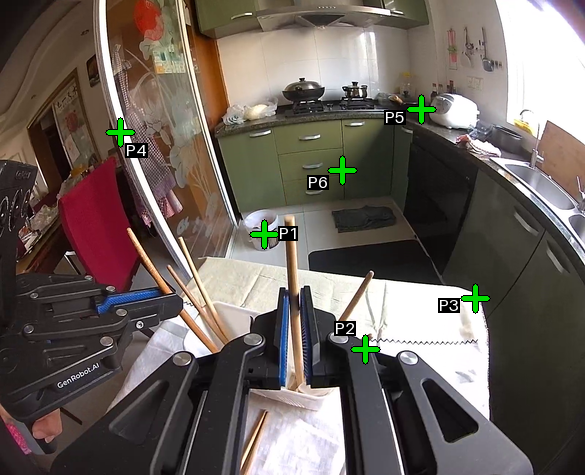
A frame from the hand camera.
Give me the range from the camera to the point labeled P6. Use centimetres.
roughly 161.1 centimetres

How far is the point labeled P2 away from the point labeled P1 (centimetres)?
roughly 143.5 centimetres

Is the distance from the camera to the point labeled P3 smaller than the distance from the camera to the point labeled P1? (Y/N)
Y

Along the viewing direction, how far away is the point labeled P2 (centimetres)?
roughly 7.3 centimetres

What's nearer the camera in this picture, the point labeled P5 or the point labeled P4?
the point labeled P4

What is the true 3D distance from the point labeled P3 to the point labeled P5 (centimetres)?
roughly 163.2 centimetres

